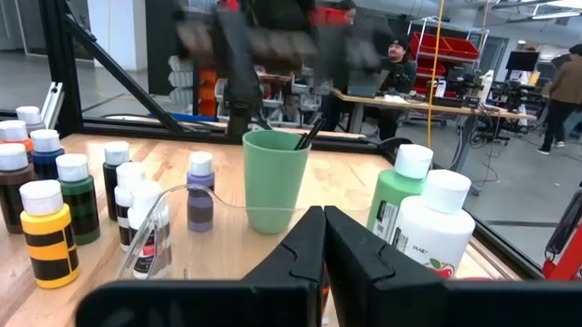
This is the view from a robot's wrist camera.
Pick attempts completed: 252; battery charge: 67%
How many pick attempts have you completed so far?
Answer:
252 pick attempts
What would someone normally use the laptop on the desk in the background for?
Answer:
It is normally used for computer work such as typing, browsing or running programs.
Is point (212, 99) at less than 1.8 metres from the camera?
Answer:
Nope
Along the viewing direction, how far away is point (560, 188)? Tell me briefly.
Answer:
Approximately 3.02 metres.
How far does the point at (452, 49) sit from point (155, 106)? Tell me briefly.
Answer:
~4.01 metres
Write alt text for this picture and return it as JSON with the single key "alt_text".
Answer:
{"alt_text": "A robot gripper over a wooden table with small capped bottles and a green cup, with people and desks in a workshop behind."}
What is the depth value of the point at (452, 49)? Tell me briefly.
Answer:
3.72 metres from the camera.
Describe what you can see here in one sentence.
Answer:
Your black gripper reaches over a wooden tabletop holding a green cup, a clear container and many capped bottles, with a busy workspace in the background.
